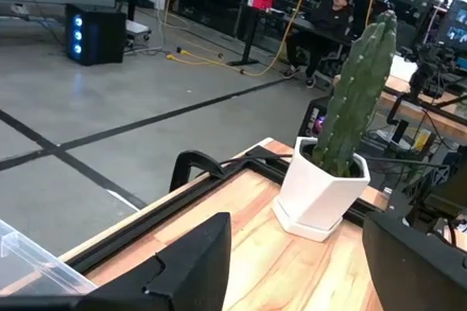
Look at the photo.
Question: Along the approach direction, how far is the white pot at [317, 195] past the fingertips in cm?
Answer: around 40.8 cm

Question: does the gripper need to shift right to line up with the white pot
(Y/N)
Answer: Y

